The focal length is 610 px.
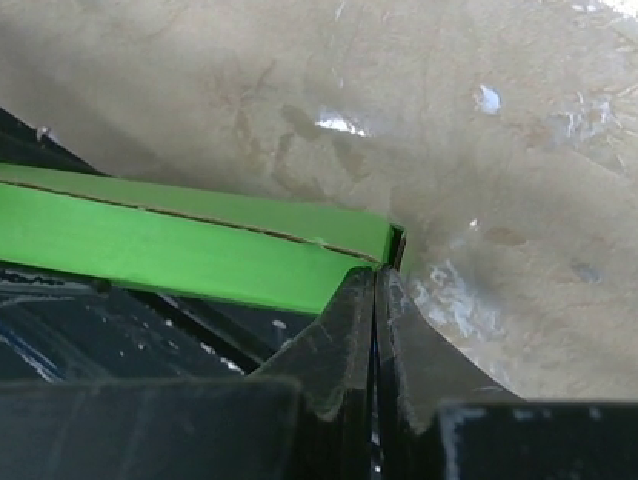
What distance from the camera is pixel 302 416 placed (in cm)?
4.0

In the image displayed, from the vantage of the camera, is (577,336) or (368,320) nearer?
(368,320)

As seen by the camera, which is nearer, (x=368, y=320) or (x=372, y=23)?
(x=368, y=320)

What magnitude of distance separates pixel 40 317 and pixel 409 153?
0.202m

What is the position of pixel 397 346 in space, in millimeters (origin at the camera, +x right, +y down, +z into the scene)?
(12, 16, 93)

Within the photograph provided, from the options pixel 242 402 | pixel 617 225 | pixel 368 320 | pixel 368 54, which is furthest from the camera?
pixel 368 54

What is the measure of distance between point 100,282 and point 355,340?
0.117 m

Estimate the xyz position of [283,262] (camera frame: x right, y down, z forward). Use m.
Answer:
(-0.008, 0.005, 0.153)

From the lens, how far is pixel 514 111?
0.666 feet

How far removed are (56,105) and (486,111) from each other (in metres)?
0.195

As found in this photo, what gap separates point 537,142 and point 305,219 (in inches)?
3.80

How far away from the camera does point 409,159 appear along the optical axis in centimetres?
22.2

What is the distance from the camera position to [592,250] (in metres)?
0.202

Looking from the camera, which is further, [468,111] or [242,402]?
[468,111]

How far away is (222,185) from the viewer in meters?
0.257

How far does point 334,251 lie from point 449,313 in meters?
0.094

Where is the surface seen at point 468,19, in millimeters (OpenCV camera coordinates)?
(52, -77, 202)

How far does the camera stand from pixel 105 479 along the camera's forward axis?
0.033 m

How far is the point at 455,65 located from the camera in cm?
20.8

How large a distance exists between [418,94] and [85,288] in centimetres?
12.9

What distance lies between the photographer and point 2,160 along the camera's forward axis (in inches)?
7.22

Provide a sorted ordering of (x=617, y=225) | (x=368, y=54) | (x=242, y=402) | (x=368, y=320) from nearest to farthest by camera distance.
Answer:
(x=242, y=402)
(x=368, y=320)
(x=617, y=225)
(x=368, y=54)

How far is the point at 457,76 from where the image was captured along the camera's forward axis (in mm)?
208
